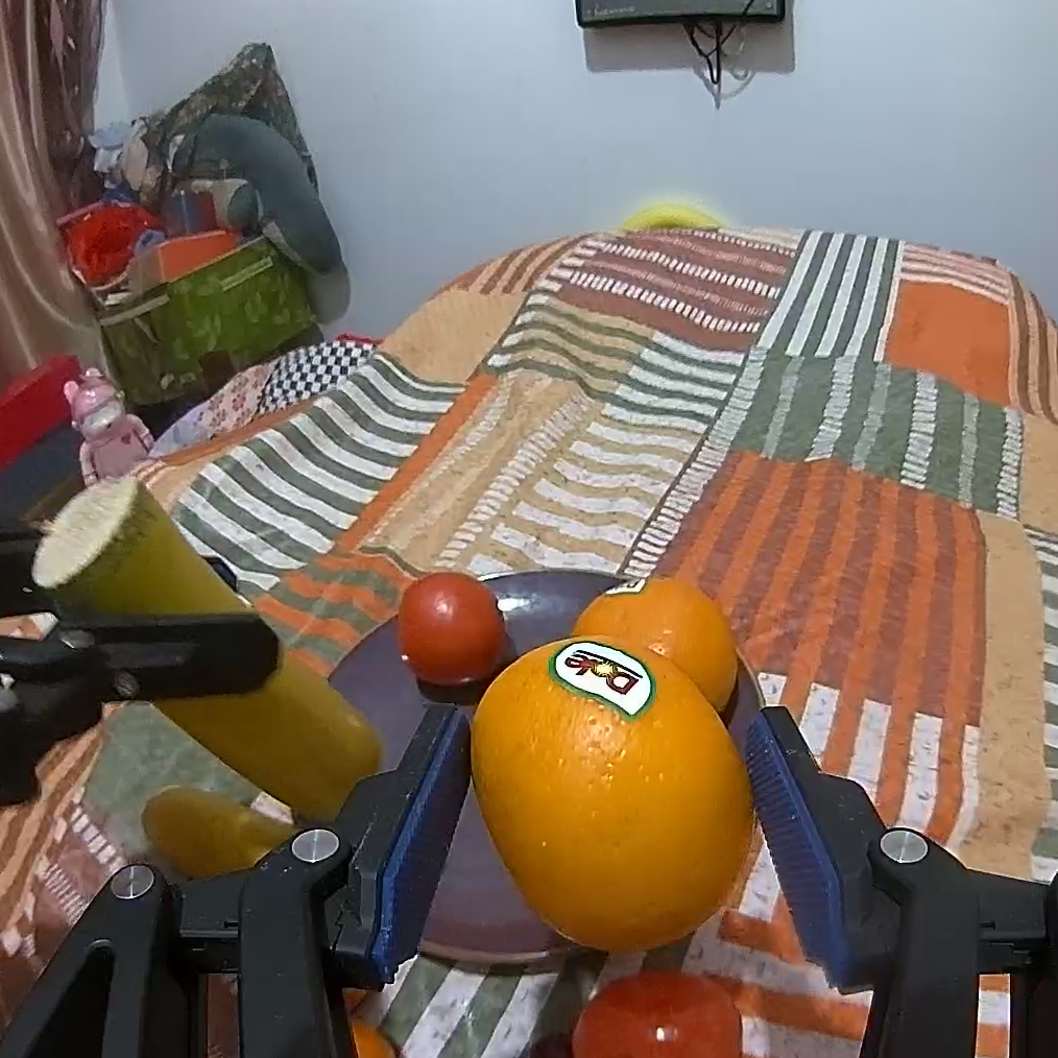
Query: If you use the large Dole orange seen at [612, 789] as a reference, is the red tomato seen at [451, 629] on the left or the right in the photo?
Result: Left
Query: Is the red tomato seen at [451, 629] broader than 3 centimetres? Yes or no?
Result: Yes
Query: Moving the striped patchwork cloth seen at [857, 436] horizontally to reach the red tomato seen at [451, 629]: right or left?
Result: Left
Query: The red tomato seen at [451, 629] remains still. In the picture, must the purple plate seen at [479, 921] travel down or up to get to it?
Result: Up
